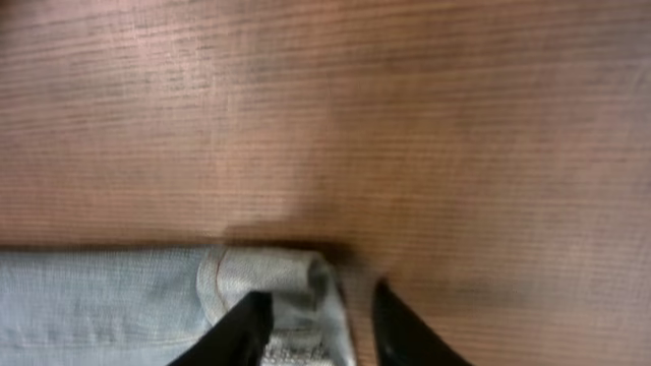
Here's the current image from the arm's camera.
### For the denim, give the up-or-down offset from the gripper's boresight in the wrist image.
1.4 centimeters down

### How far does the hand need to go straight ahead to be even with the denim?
1.0 centimeters

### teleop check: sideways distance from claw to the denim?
7.4 centimeters left

